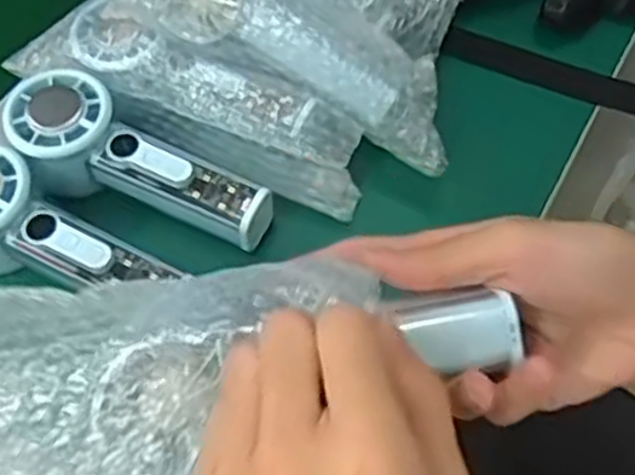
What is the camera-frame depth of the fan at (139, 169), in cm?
47.1
